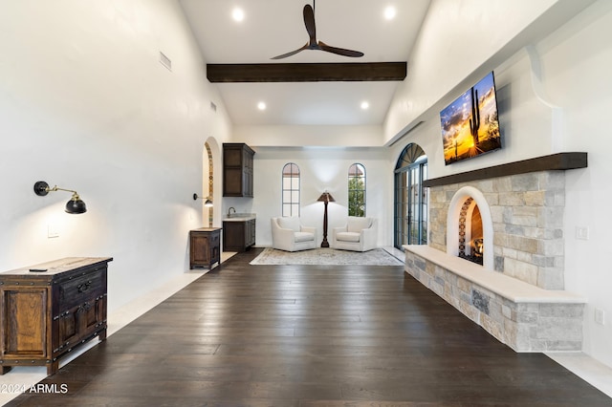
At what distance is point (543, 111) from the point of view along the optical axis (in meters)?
2.81

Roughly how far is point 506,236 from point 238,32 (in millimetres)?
5734

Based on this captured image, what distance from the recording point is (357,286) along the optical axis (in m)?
4.61

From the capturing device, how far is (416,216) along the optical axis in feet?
23.2

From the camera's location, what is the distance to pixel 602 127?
7.72ft

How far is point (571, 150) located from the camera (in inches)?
102

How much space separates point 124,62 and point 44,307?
3.00 metres

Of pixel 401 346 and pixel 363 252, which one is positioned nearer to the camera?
pixel 401 346

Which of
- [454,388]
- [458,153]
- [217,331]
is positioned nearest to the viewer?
[454,388]

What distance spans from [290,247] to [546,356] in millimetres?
5873

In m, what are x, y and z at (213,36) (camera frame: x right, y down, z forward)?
(-1.85, -3.34, 5.88)

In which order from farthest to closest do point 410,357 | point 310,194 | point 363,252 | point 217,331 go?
point 310,194, point 363,252, point 217,331, point 410,357

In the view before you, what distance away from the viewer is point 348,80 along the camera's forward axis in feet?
21.8

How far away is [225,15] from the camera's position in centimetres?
545

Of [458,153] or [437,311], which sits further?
[458,153]

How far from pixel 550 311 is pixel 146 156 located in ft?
16.3

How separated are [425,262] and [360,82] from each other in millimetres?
4523

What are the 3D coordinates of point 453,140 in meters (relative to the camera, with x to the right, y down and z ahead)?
(2.21, -0.94, 4.39)

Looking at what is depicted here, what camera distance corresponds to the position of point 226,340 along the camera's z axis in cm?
279

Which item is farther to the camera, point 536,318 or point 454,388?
point 536,318

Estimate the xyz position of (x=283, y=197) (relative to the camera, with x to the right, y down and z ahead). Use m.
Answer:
(-0.72, -0.20, 9.39)

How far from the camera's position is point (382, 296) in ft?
13.4

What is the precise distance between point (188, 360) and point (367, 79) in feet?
20.7
